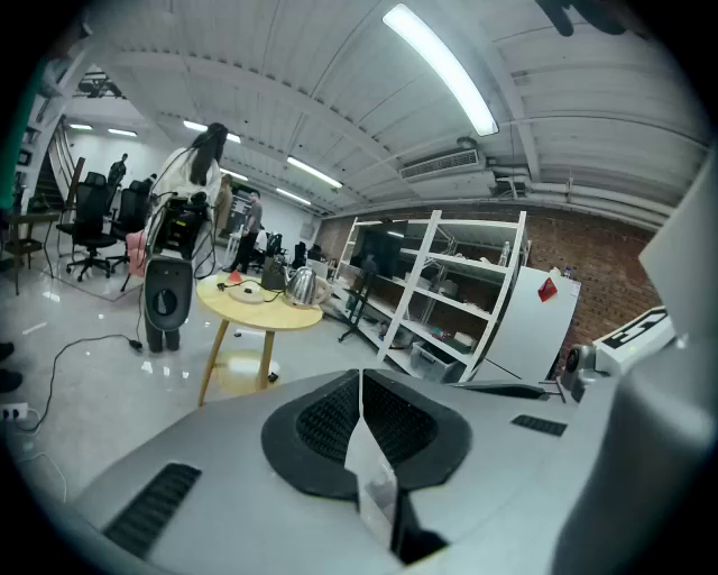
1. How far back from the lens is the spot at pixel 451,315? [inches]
82.7 in.
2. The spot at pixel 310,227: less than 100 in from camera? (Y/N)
N.
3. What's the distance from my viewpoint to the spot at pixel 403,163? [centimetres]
242.9 cm.
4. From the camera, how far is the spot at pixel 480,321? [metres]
1.766 m.
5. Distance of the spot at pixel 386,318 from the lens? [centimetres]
292.2 cm.
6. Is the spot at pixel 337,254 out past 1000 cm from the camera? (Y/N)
N.
